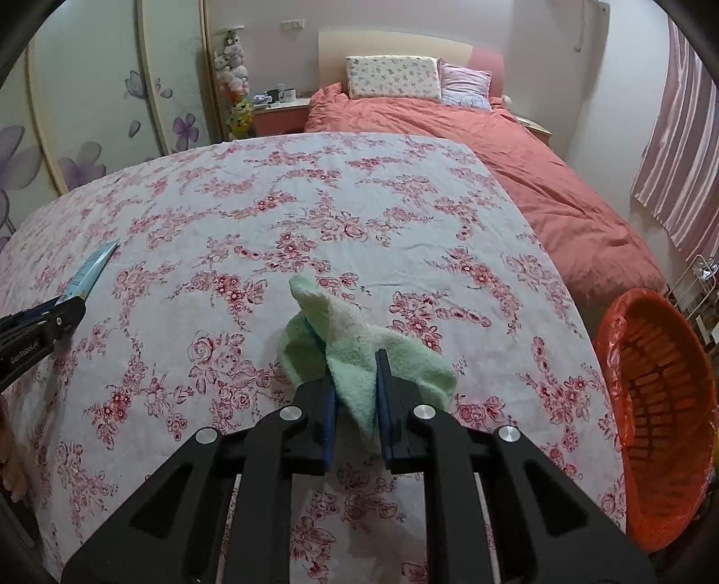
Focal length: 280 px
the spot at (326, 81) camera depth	1603 mm
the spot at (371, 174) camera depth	256 mm
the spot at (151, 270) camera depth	170 mm
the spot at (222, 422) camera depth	110 mm
